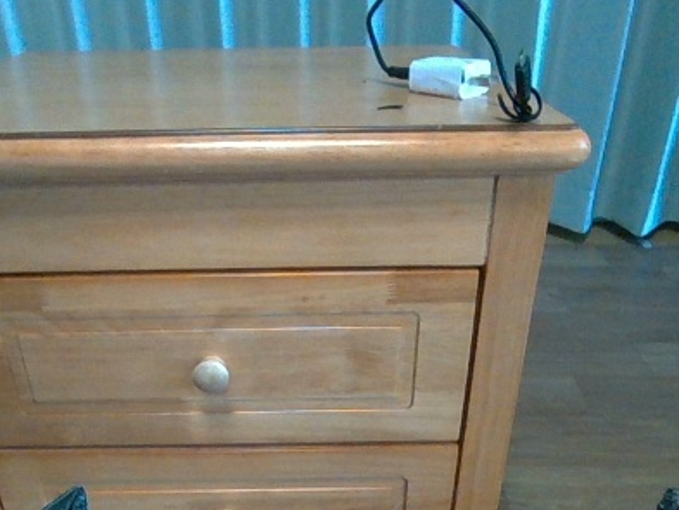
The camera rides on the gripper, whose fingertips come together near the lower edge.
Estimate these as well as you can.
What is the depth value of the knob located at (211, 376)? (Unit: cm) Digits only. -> 47.9
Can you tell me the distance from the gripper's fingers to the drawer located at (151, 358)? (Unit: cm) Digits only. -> 40.6
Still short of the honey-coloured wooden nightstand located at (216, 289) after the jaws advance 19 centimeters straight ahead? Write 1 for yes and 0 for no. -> 1
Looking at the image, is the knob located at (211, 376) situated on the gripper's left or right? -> left
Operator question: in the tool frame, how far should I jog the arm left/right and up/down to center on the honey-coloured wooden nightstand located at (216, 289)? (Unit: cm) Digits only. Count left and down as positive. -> [+6.7, +12.6]
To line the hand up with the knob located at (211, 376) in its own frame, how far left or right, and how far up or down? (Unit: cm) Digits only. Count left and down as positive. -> [+7.3, +18.5]
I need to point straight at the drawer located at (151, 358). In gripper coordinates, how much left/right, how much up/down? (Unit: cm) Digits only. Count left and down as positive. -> [+11.7, +18.0]
